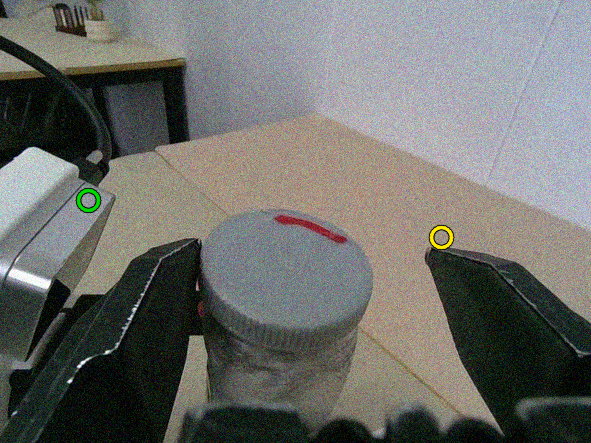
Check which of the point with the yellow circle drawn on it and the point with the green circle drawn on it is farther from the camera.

the point with the yellow circle drawn on it

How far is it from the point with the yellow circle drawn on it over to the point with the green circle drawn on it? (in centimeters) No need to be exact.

46 cm

